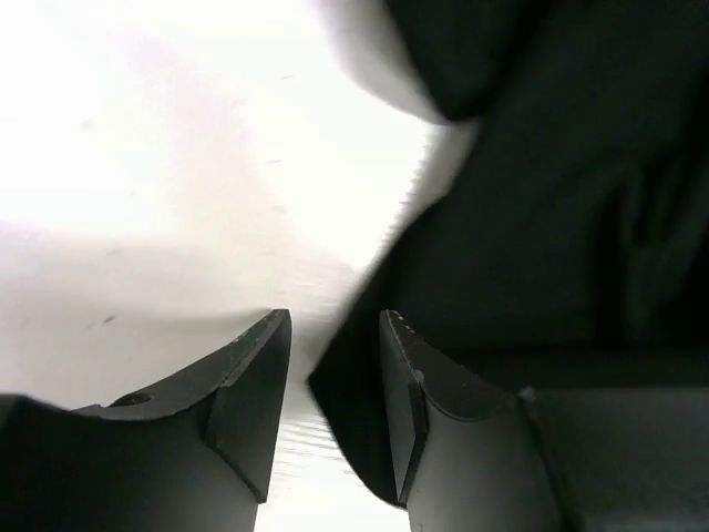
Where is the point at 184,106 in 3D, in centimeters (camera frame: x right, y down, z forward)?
(-5.5, -5.6, 14.5)

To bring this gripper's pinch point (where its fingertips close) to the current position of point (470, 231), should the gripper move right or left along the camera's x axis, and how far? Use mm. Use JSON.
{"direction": "right", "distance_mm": 52}

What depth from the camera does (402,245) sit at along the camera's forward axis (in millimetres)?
165

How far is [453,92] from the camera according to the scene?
0.524 feet

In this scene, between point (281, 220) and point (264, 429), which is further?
point (281, 220)

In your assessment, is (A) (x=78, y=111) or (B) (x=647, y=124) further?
(B) (x=647, y=124)

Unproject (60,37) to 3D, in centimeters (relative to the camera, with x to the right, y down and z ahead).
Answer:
(-9.1, -7.5, 13.6)

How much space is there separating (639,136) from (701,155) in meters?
0.028

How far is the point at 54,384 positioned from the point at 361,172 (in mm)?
128

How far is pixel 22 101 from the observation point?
0.135 m

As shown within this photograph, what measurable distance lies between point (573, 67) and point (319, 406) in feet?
0.523

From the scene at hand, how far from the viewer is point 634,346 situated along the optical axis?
0.570ft

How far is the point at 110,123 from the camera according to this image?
0.463 feet

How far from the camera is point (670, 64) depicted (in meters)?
0.170

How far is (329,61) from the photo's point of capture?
15.5 cm

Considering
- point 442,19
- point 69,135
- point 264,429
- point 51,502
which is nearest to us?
point 51,502

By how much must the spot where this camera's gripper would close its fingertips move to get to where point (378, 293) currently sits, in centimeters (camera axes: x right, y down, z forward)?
(1.7, -0.9, 1.4)

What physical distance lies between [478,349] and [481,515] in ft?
0.408

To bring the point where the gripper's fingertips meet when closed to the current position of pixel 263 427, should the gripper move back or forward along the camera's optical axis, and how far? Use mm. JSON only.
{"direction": "back", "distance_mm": 41}

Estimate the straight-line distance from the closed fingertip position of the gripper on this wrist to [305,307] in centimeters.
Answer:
1.4

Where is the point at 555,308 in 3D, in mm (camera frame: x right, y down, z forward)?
(85, 15, 174)

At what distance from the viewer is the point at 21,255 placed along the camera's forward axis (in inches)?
5.44

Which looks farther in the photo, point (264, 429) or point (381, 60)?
point (381, 60)

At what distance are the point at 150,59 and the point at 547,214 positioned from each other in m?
0.155

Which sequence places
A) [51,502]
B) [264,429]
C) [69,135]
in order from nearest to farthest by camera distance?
[51,502], [264,429], [69,135]

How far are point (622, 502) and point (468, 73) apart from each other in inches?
6.36

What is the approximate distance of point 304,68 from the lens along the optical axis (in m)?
0.153
